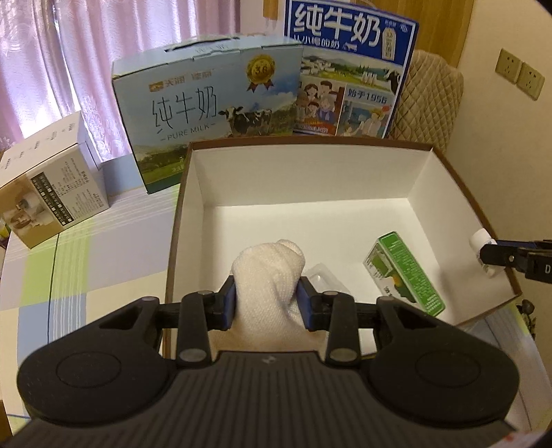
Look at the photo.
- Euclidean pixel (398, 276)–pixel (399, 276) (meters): 0.003
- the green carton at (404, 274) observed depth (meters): 0.251
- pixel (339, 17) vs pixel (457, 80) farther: pixel (457, 80)
